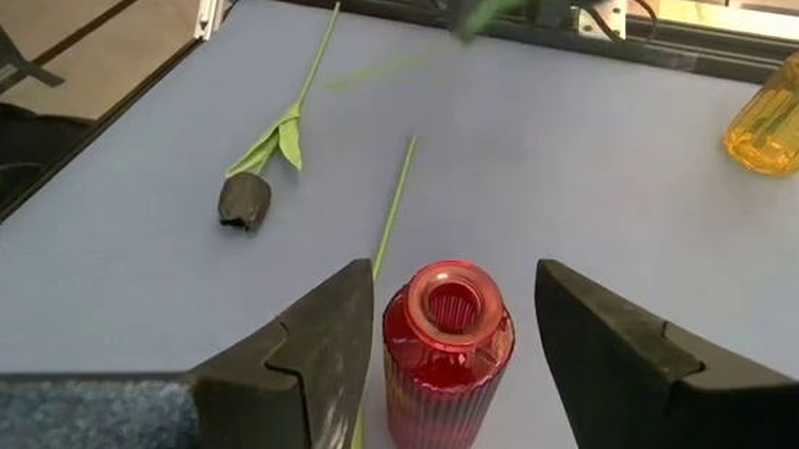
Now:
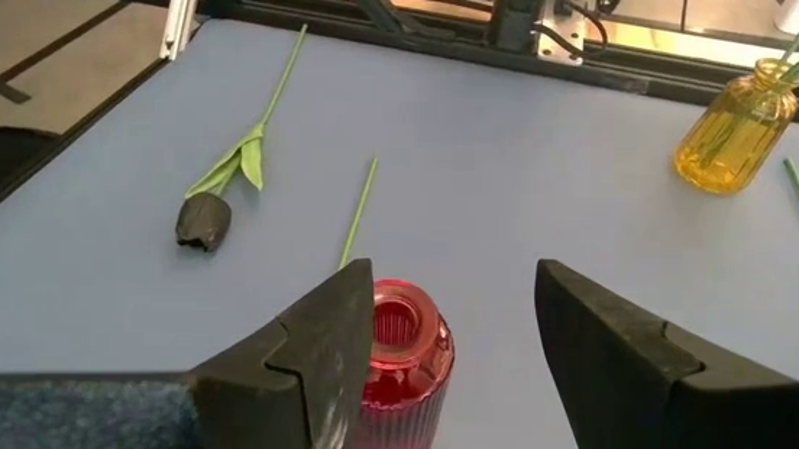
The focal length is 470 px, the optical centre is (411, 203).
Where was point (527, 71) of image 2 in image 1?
[567, 49]
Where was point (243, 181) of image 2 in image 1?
[282, 161]
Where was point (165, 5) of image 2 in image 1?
out of view
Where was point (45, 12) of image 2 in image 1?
out of view
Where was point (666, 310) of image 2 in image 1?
[718, 296]
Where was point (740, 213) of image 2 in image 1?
[796, 196]
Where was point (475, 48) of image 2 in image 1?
[513, 25]
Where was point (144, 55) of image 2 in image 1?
[177, 35]
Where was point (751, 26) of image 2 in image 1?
[796, 0]
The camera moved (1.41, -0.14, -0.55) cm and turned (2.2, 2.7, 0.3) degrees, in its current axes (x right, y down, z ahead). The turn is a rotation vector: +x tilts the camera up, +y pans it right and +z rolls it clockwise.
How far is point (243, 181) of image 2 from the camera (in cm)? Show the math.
Match in image 1: (282, 161)
Lens distortion: small
Without the rotation = (282, 161) rotated by (-2.2, -2.7, -0.3) degrees = (258, 179)
Disparity in x = 258 − 243 = 15 px
Pixels from centre = 258 − 411 = -153 px
Depth = (focal length × move right − pixels from centre × move ahead) ÷ disparity = (470 × 1.41 − (-153) × (-0.55)) ÷ 15 = (662.7 − 84.15) ÷ 15 = 578.55 ÷ 15 = 38.6 cm
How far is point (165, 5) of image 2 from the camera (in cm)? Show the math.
Match in image 1: out of view, so can't triangulate
Depth ≈ 61.2 cm
